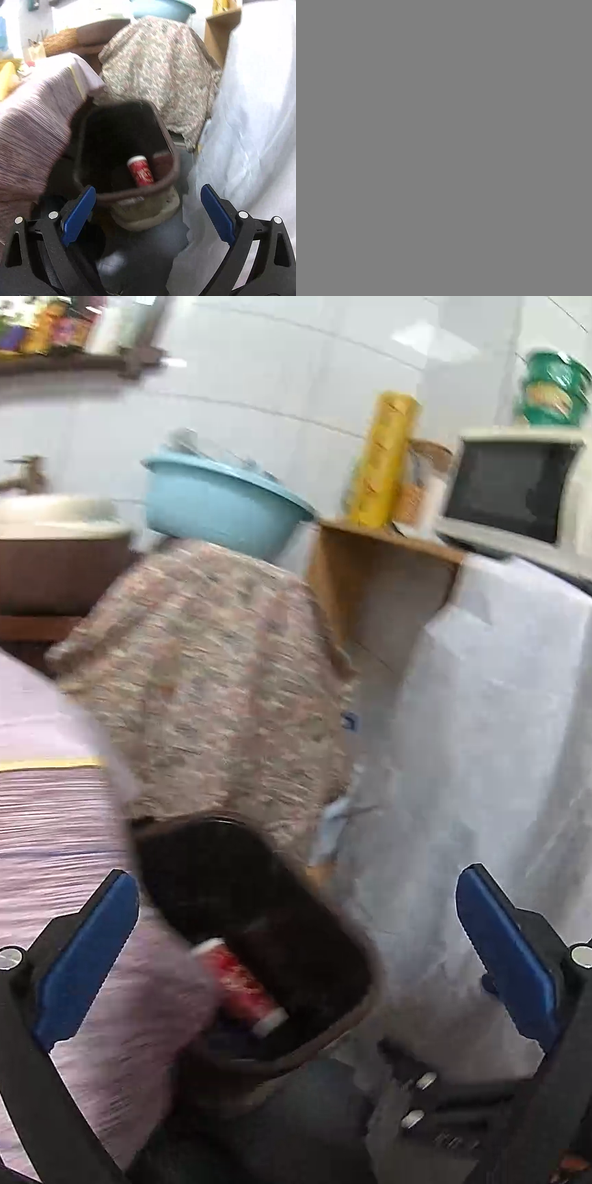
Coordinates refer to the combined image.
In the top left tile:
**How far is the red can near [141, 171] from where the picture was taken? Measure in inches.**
I'd say 20.2 in.

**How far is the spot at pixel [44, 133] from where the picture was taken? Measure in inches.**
I'd say 6.6 in.

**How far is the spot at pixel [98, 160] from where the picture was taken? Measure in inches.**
I'd say 17.2 in.

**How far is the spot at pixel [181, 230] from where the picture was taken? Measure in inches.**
I'd say 23.5 in.

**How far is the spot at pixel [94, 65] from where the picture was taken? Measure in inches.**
I'd say 23.8 in.

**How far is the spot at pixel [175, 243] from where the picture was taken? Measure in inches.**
I'd say 21.9 in.

